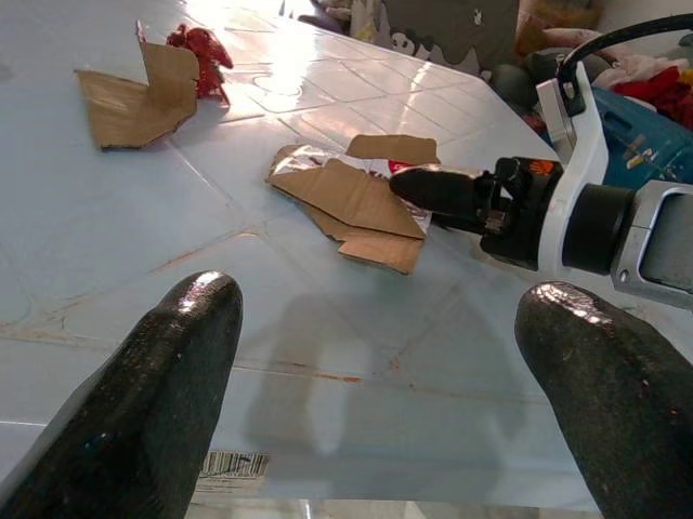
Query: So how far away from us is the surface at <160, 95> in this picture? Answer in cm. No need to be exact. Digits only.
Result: 31
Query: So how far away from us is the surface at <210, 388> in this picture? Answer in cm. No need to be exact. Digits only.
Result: 8
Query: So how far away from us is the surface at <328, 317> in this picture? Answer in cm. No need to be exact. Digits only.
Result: 21
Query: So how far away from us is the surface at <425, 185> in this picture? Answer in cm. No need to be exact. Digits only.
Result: 28
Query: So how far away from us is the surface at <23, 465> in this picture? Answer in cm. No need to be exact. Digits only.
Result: 6
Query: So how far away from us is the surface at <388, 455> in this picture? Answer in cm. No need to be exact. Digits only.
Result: 17
